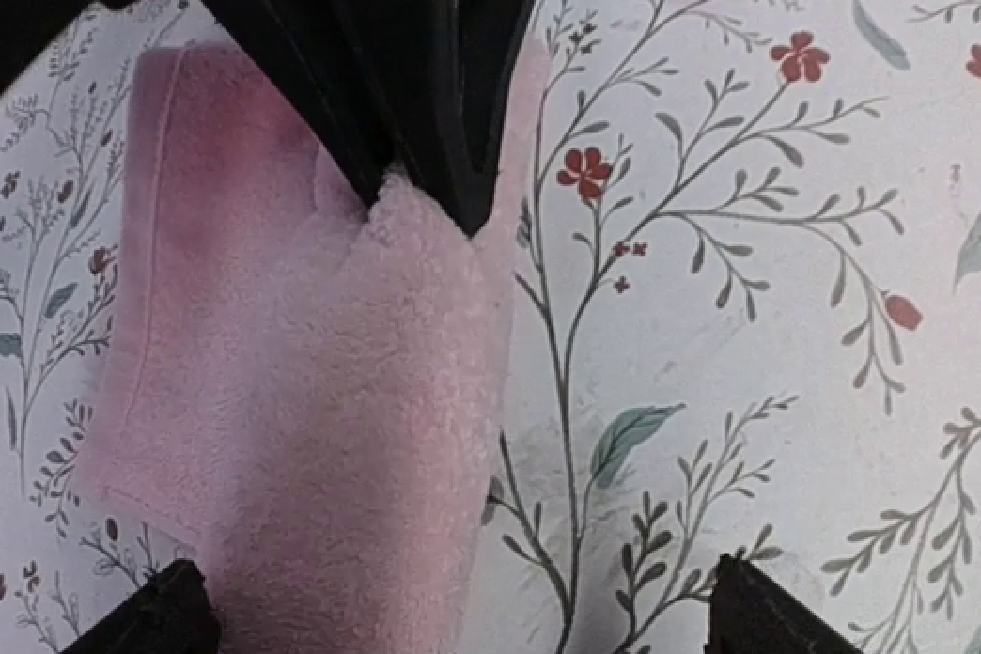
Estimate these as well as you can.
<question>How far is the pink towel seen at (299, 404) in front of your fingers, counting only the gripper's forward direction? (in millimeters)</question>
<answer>28 mm.</answer>
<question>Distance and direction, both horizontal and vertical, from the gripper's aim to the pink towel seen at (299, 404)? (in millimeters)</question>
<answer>29 mm to the left, then 19 mm up.</answer>
